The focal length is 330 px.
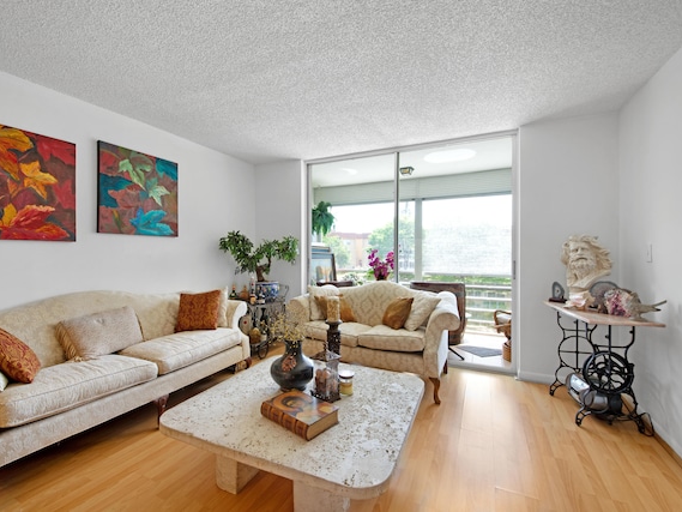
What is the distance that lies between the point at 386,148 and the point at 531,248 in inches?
77.7

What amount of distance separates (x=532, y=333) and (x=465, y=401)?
1.09m

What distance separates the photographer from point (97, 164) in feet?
9.12

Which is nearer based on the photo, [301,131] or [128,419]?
[128,419]

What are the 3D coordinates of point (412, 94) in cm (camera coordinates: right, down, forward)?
(57, -130, 267)

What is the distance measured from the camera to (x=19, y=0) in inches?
62.1

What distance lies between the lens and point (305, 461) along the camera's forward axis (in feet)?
4.21

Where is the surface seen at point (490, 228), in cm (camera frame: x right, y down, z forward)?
(177, -33, 401)

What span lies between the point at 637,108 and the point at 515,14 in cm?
174

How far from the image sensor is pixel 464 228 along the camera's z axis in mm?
4123

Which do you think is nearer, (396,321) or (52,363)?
(52,363)

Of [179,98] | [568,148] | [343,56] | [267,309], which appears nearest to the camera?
[343,56]

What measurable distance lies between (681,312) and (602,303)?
1.67ft

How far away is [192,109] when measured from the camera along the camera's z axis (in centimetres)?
289

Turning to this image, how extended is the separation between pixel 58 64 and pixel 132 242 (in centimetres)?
152

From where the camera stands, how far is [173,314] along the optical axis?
3.09 m

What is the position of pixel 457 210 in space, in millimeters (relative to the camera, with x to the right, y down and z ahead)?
(1435, -568, 4181)

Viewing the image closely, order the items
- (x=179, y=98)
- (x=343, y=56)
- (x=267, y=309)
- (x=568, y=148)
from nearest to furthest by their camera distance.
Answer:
(x=343, y=56) < (x=179, y=98) < (x=568, y=148) < (x=267, y=309)

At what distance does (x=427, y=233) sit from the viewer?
4.19 meters

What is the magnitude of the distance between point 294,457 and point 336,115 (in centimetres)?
276

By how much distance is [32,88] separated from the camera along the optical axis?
2358mm

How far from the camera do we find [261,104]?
9.24 feet

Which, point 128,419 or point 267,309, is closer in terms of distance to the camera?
point 128,419
